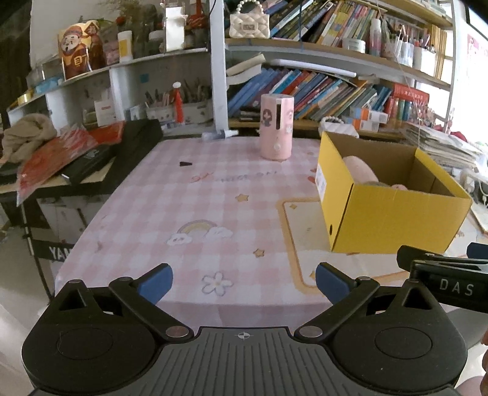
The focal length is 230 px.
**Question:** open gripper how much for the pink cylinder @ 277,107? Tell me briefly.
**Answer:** 3.2 inches

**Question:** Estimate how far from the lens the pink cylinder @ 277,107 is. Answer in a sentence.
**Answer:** I'd say 19.2 inches.

